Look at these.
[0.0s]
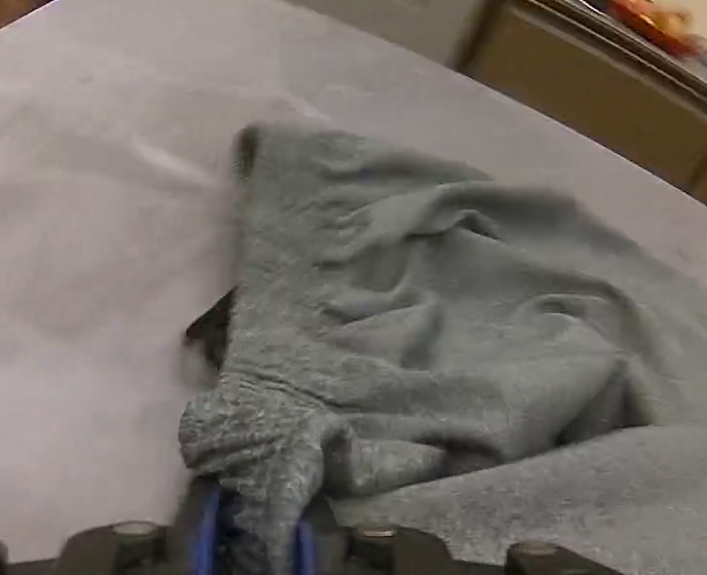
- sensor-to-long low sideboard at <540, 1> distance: 1498 mm
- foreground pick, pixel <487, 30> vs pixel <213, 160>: pixel <213, 160>
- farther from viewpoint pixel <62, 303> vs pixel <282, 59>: pixel <282, 59>
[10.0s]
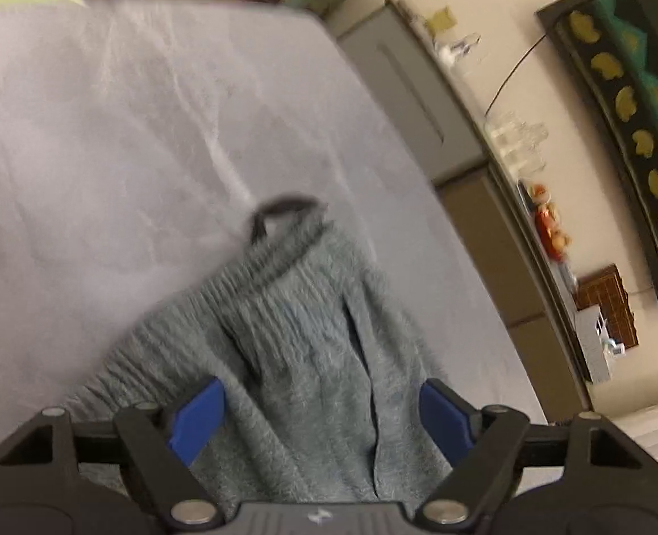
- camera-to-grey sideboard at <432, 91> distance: 1405 mm
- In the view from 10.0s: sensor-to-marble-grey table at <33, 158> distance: 177 mm
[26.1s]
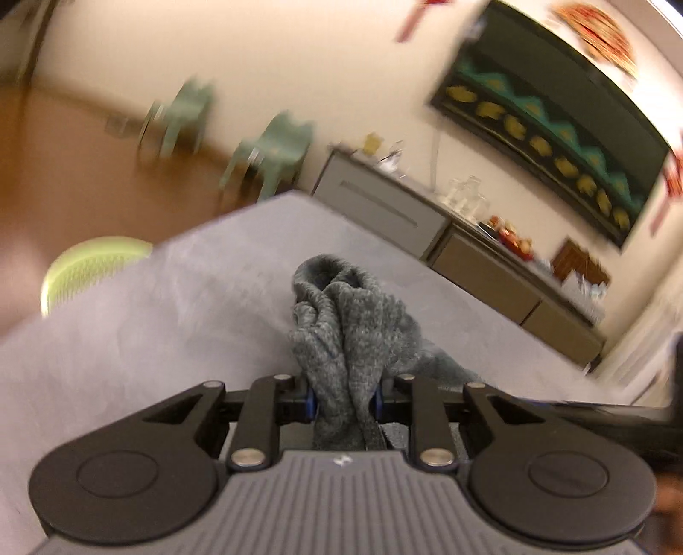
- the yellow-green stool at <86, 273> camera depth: 471 mm
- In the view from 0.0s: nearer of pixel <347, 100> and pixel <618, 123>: pixel <347, 100>
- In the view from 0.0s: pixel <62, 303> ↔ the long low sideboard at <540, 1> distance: 1491 mm
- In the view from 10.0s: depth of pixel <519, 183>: 1495 mm
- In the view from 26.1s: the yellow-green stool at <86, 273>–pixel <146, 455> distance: 630 mm
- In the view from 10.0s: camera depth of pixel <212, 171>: 283 mm
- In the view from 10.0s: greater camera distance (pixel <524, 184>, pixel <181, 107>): pixel <524, 184>
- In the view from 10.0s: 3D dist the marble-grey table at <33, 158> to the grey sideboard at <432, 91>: 1456 mm
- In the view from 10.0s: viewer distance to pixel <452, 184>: 1511 mm
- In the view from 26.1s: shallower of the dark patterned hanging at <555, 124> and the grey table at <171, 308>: the grey table
